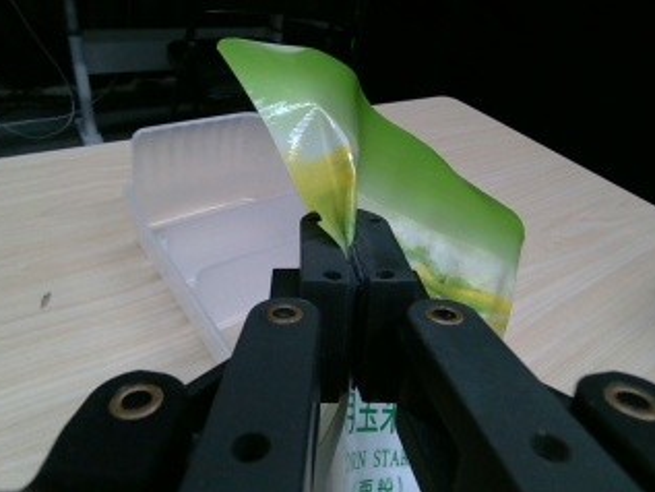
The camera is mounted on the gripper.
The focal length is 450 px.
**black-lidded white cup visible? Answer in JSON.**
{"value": false}

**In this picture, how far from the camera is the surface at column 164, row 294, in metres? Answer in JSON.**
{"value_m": 0.340}

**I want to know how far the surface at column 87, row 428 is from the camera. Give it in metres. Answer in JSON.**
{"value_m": 0.053}

